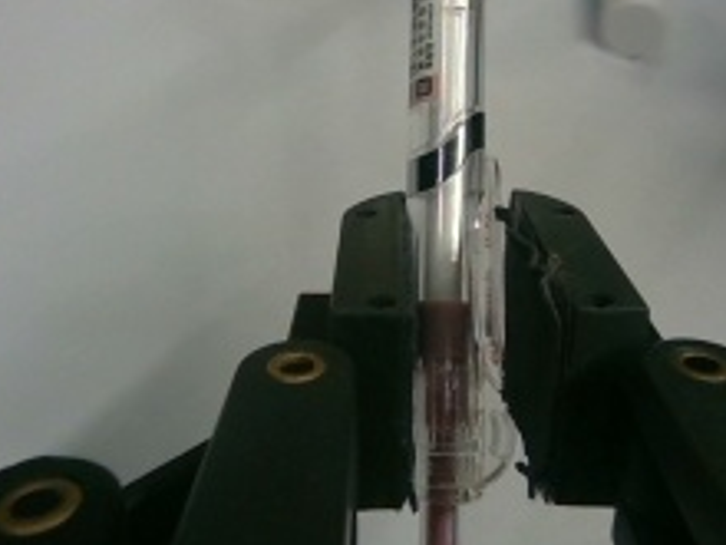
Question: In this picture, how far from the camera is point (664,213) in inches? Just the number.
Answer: 9.6

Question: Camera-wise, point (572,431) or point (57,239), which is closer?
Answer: point (572,431)

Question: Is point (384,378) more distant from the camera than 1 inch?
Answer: yes

